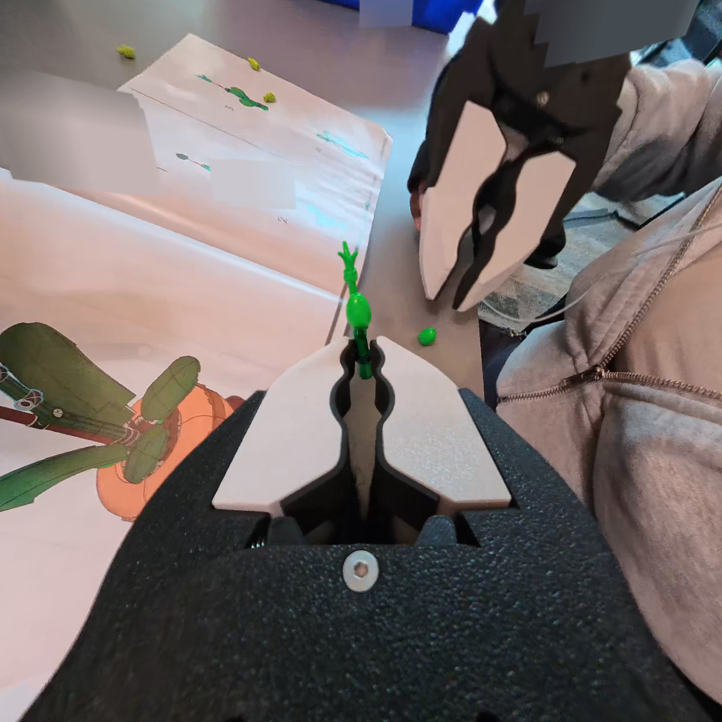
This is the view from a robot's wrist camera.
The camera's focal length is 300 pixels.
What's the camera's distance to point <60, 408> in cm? The camera is 11.7 cm from point <60, 408>.
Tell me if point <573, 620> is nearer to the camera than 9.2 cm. Yep.
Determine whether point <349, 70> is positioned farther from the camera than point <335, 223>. Yep.
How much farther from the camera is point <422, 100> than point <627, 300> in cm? Just about 12.8 cm.
